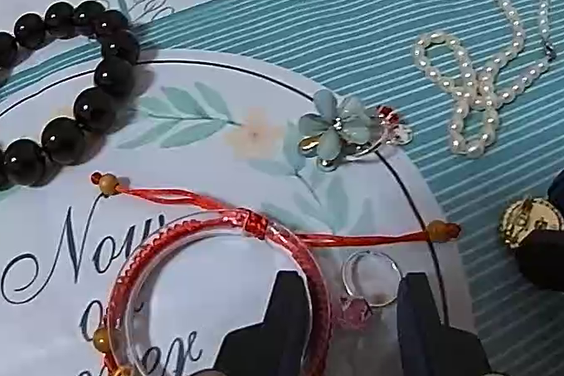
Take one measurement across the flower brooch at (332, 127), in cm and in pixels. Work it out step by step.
True span ≈ 3.2 cm
Edge pixels: (300, 139), (390, 107)
Span in the image = sqrt((390 - 300)^2 + (139 - 107)^2) = 96 px
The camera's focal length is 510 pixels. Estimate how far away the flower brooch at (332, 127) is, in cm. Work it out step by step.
Distance from the camera = focal length * true span / span in the image = 510 * 3.2 / 96 = 17.0 cm
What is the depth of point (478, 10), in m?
0.204
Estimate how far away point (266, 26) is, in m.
0.194
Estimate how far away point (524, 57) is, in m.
0.187
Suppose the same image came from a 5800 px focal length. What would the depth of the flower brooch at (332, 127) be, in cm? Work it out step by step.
Distance from the camera = focal length * true span / span in the image = 5800 * 3.2 / 96 = 193.3 cm
